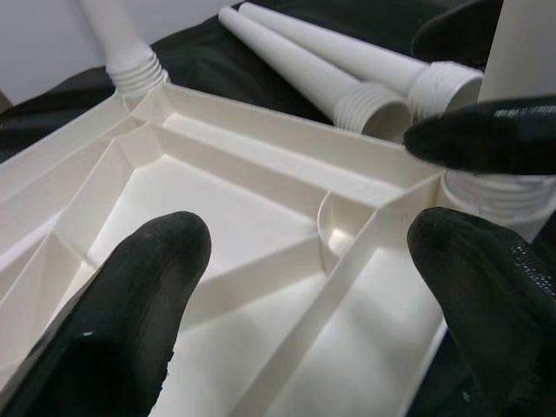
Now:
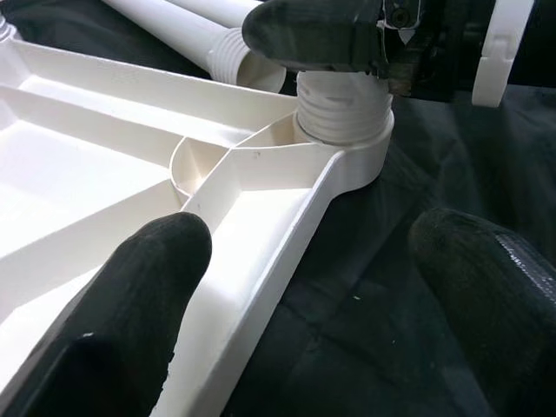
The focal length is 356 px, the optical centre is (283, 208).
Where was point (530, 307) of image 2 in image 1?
on the gripper
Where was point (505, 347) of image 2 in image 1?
on the gripper
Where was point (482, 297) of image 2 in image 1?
on the gripper
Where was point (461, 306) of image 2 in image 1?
on the gripper
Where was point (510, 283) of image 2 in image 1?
on the gripper
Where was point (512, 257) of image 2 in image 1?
on the gripper
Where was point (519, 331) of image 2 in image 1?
on the gripper
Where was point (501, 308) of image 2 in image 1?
on the gripper
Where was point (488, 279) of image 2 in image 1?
on the gripper
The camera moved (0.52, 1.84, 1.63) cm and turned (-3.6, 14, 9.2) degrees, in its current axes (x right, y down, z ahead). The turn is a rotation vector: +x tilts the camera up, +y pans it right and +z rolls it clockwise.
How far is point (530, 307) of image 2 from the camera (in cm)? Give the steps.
Match in image 1: it moves with the camera, so can't triangulate
Depth by eye ≈ 6.0 cm
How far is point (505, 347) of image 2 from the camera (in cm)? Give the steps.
Match in image 1: it moves with the camera, so can't triangulate
Depth by eye ≈ 6.4 cm
